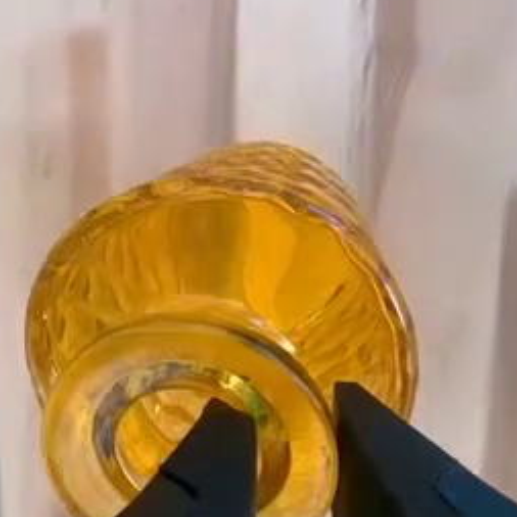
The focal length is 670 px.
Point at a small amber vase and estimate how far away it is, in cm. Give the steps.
Position in the image: (217, 293)
Endpoints: (45, 452), (391, 280)
Apparent size = sqrt((391 - 45)**2 + (452 - 280)**2) = 386 px
Actual size ~ 6.3 cm
Distance from the camera = focal length * actual size / apparent size = 670 * 6.3 / 386 = 10.9 cm
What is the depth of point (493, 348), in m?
0.22
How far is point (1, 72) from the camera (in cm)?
23.1
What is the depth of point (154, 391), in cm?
10.0
